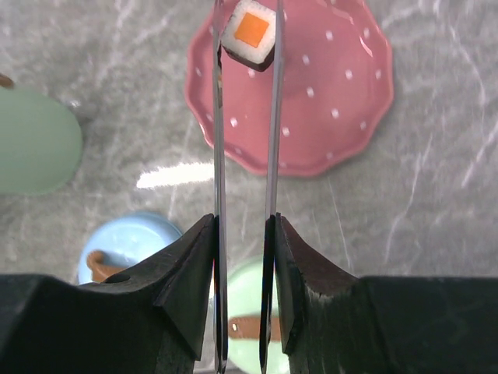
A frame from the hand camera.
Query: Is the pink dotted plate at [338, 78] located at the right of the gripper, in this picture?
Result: Yes.
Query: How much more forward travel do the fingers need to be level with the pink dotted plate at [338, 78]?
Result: 18.9 centimetres.
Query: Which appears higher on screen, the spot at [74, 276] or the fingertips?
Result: The fingertips.
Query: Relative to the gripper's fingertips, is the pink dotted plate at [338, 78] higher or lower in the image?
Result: Higher.
